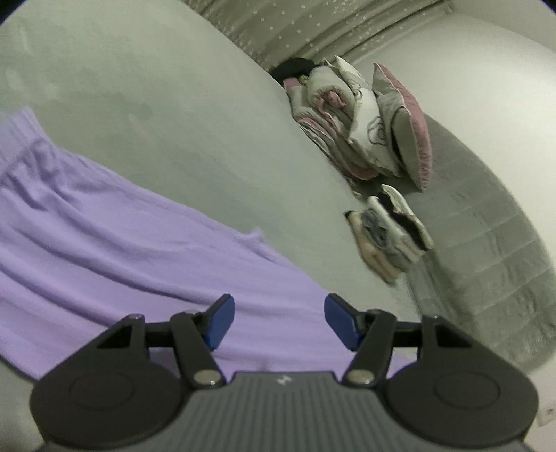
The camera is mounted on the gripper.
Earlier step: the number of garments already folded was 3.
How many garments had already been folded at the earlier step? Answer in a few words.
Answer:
3 garments
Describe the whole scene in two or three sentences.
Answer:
A purple piece of cloth is spread out on a wide grey surface, with two black gripper fingers in front of it. Farther back are a larger pile of folded or bundled fabrics and a smaller stack of folded cloths.
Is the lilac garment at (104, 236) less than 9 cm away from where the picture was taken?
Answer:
no
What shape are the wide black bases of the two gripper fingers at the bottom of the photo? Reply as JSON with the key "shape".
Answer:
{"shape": "round"}
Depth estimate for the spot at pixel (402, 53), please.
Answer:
approximately 184 cm
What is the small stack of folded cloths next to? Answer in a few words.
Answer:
A larger pile of fabrics
